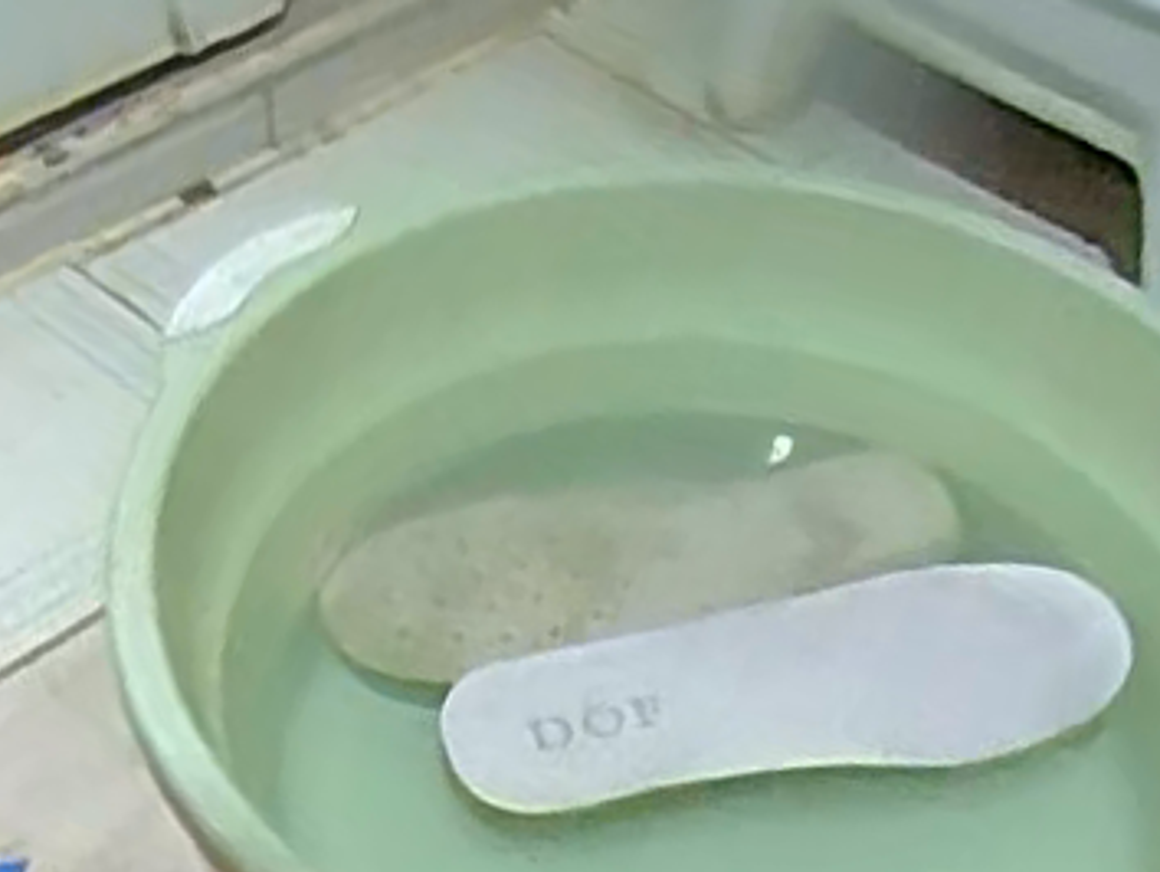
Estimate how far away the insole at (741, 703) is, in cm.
60.7
